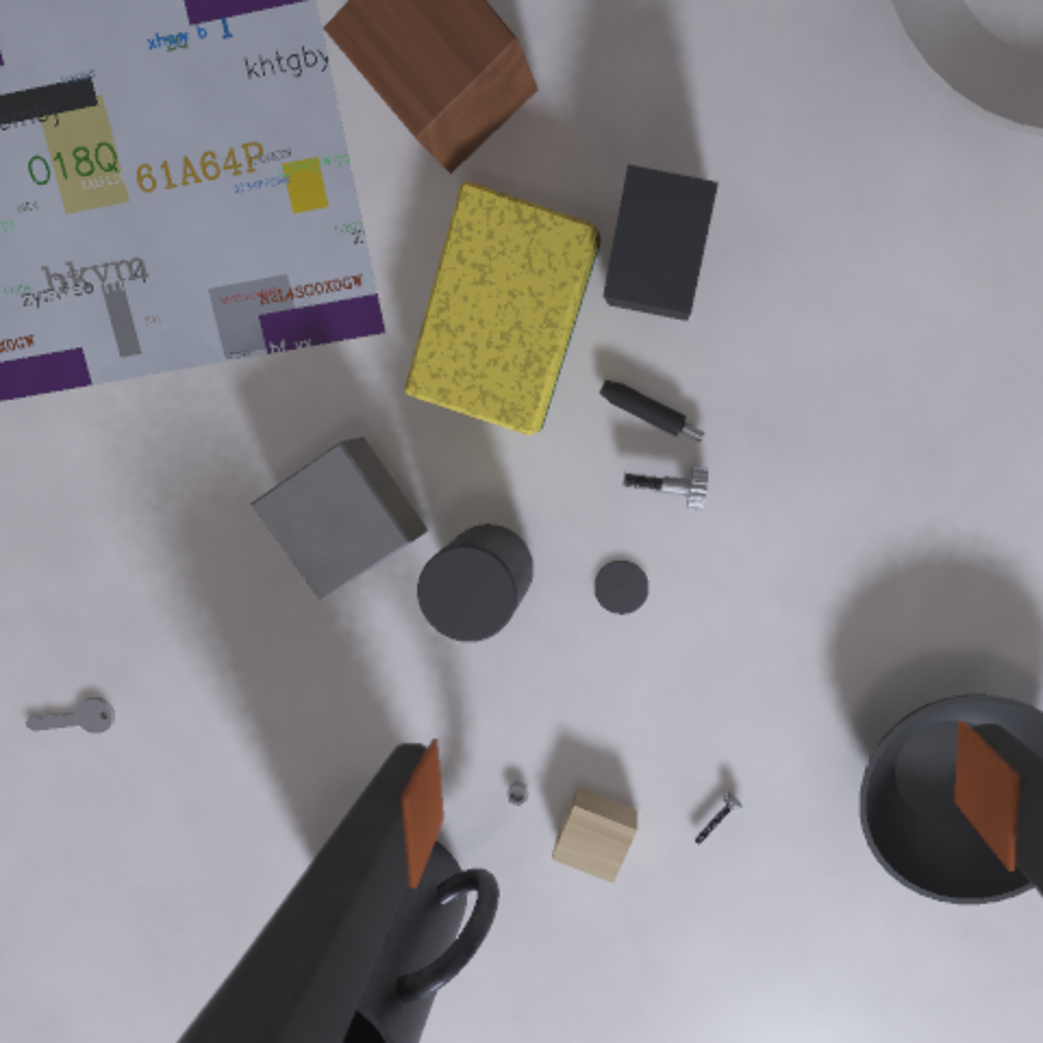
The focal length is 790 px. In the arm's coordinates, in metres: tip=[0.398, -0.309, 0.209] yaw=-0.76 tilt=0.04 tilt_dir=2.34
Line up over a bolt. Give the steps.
Bolt: at (674, 485)
Going straight down, the gripper lands at: (669, 517)
Offset right in the picture ≈ 0.003 m
Offset up in the picture ≈ 0.016 m
Picture right, in the arm's axes = (cos(yaw), sin(yaw)) = (cos(-0.76), sin(-0.76)) = (0.725, -0.689)
Picture up, in the arm's axes = (-sin(yaw), cos(yaw)) = (0.689, 0.725)
Move = offset right * picture right + offset up * picture up = 0.003 * (0.725, -0.689) + 0.016 * (0.689, 0.725) = (0.013, 0.010) m
Target = tip + move = (0.398, -0.309) + (0.013, 0.010) = (0.411, -0.299) m
Distance to move = sqrt(0.013^2 + 0.010^2) = 0.016 m
Already lined up (within 0.02 m)? 0.016 < 0.02, so yes
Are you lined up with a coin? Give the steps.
Coin: at (622, 587)
Going straight down, the gripper lands at: (669, 517)
Offset right in the picture ≈ -0.023 m
Offset up in the picture ≈ -0.032 m
Picture right, in the arm's axes = (cos(yaw), sin(yaw)) = (cos(-0.76), sin(-0.76)) = (0.725, -0.689)
Picture up, in the arm's axes = (-sin(yaw), cos(yaw)) = (0.689, 0.725)
Move = offset right * picture right + offset up * picture up = -0.023 * (0.725, -0.689) + (-0.032) * (0.689, 0.725) = (-0.039, -0.007) m
Target = tip + move = (0.398, -0.309) + (-0.039, -0.007) = (0.359, -0.316) m
Distance to move = sqrt((-0.039)^2 + (-0.007)^2) = 0.040 m
Lined up (within 0.02 m)? 0.040 >= 0.02, so no
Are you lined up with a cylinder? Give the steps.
Cylinder: at (476, 583)
Going straight down, the gripper lands at: (669, 517)
Offset right in the picture ≈ -0.080 m
Offset up in the picture ≈ -0.016 m
Picture right, in the arm's axes = (cos(yaw), sin(yaw)) = (cos(-0.76), sin(-0.76)) = (0.725, -0.689)
Picture up, in the arm's axes = (-sin(yaw), cos(yaw)) = (0.689, 0.725)
Move = offset right * picture right + offset up * picture up = -0.080 * (0.725, -0.689) + (-0.016) * (0.689, 0.725) = (-0.069, 0.044) m
Target = tip + move = (0.398, -0.309) + (-0.069, 0.044) = (0.329, -0.265) m
Distance to move = sqrt((-0.069)^2 + 0.044^2) = 0.082 m
Lined up (within 0.02 m)? 0.082 >= 0.02, so no
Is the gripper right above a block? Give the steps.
Block: at (659, 242)
Going straight down, the gripper lands at: (669, 517)
Offset right in the picture ≈ -0.001 m
Offset up in the picture ≈ 0.116 m
Picture right, in the arm's axes = (cos(yaw), sin(yaw)) = (cos(-0.76), sin(-0.76)) = (0.725, -0.689)
Picture up, in the arm's axes = (-sin(yaw), cos(yaw)) = (0.689, 0.725)
Move = offset right * picture right + offset up * picture up = -0.001 * (0.725, -0.689) + 0.116 * (0.689, 0.725) = (0.079, 0.085) m
Target = tip + move = (0.398, -0.309) + (0.079, 0.085) = (0.477, -0.224) m
Distance to move = sqrt(0.079^2 + 0.085^2) = 0.116 m
Lined up (within 0.02 m)? 0.116 >= 0.02, so no
